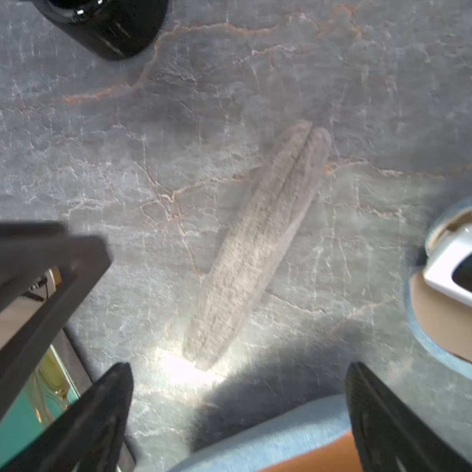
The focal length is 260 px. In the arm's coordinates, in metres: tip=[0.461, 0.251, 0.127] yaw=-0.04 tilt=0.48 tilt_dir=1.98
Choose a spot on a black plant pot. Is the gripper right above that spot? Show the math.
Black plant pot: pixel (109, 23)
Where the gripper would land: (269, 294)
Offset right in the image ~ -0.105 m
Offset up in the image ~ 0.177 m
Image right, in the arm's axes = (cos(yaw), sin(yaw)) = (cos(-0.04), sin(-0.04)) = (0.999, -0.040)
Image up, in the arm's axes = (-sin(yaw), cos(yaw)) = (0.040, 0.999)
Move = offset right * image right + offset up * image up = -0.105 * (0.999, -0.040) + 0.177 * (0.040, 0.999) = (-0.098, 0.181) m
New position = tip + move = (0.461, 0.251) + (-0.098, 0.181) = (0.363, 0.432) m
Distance to move = sqrt((-0.098)**2 + 0.181**2) = 0.206 m
Lined up (within 0.02 m)? 0.206 >= 0.02, so no
